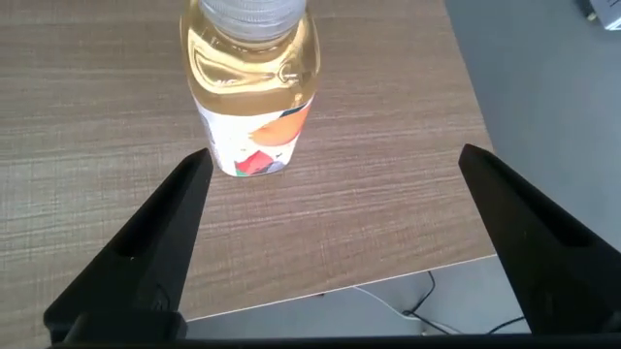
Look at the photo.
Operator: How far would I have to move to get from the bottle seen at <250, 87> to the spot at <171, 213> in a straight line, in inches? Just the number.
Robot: 2.5
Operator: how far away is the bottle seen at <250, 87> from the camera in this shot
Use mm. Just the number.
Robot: 128
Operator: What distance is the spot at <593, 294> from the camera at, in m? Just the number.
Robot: 0.064
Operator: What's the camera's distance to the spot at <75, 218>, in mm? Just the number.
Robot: 229
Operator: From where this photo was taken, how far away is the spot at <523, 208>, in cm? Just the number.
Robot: 8.6
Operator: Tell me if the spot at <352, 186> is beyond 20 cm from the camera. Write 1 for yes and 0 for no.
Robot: 1
